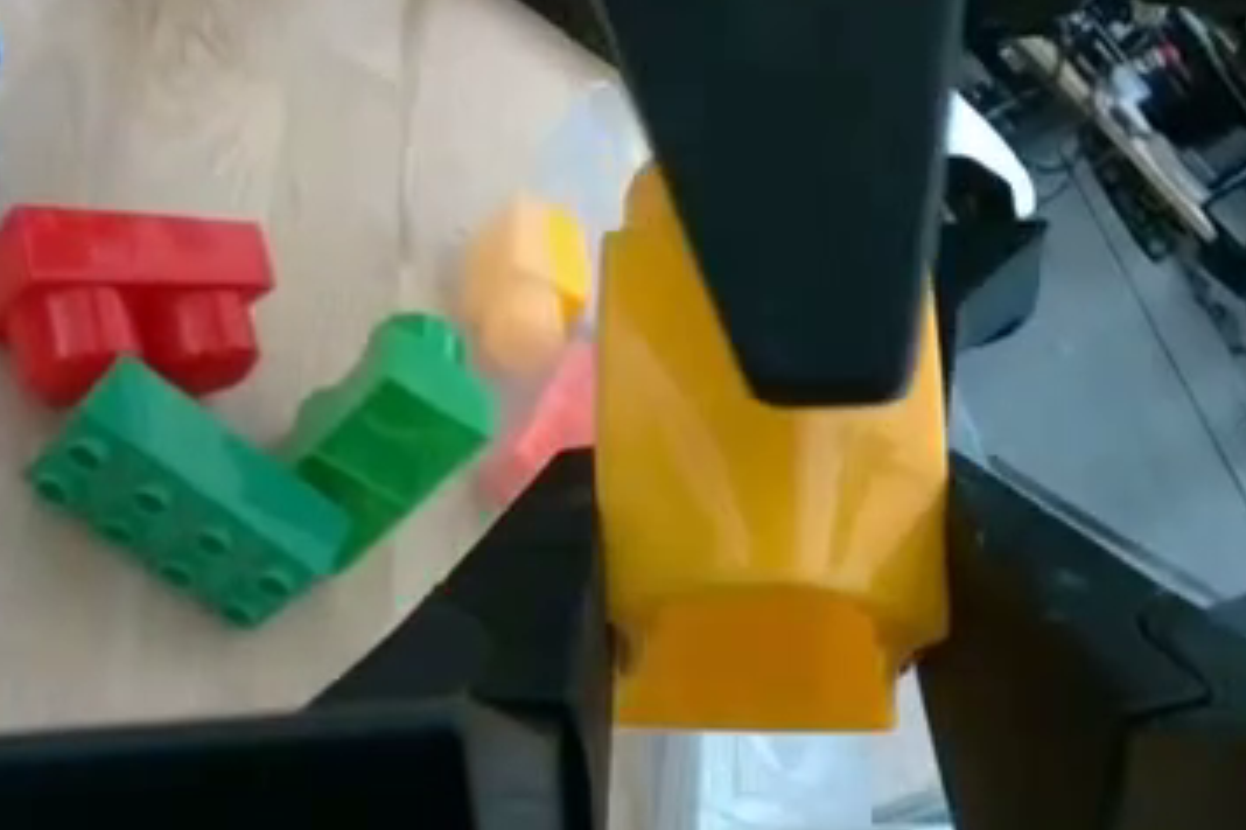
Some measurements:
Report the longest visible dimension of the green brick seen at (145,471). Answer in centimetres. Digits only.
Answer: 6.3
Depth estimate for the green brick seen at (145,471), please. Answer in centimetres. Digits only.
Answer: 23.9
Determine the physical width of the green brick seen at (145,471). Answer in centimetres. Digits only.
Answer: 3.5
